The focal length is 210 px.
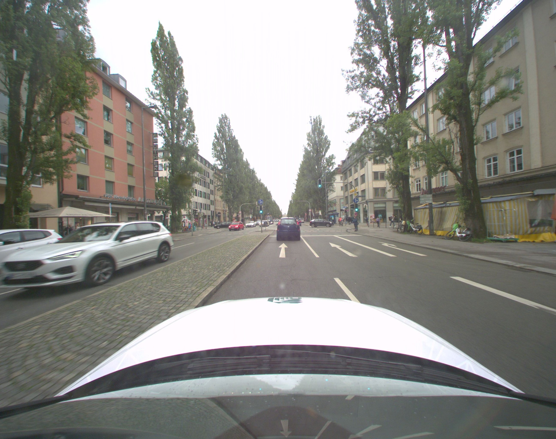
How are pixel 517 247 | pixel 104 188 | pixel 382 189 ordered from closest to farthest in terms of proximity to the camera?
pixel 517 247 < pixel 104 188 < pixel 382 189

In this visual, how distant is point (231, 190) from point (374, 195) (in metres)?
37.7

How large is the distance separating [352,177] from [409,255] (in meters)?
48.5

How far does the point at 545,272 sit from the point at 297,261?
266 inches

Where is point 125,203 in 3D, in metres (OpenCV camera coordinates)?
(-18.65, -1.72, 24.84)

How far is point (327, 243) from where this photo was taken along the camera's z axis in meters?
12.6

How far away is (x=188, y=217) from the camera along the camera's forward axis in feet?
153

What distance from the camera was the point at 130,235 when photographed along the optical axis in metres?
7.48

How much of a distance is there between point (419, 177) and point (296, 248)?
2468 centimetres

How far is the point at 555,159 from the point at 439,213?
7.22 m

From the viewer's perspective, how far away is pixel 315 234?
19475 mm

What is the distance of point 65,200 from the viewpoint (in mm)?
19613

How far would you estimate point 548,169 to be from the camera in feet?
45.0

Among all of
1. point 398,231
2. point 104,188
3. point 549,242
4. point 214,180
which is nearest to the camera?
point 549,242

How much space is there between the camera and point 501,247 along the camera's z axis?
884 centimetres

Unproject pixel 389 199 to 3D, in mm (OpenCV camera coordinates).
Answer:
(22408, -3769, 43433)

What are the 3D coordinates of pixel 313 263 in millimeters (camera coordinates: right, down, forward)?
(1069, 1514, 7076)

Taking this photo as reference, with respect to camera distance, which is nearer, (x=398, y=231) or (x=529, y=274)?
(x=529, y=274)

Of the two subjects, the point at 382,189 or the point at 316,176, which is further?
the point at 316,176

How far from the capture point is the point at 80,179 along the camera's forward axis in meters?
22.0

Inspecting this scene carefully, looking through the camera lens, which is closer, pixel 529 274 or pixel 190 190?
pixel 529 274

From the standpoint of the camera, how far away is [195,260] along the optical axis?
7.39m

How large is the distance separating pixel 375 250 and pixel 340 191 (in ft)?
208
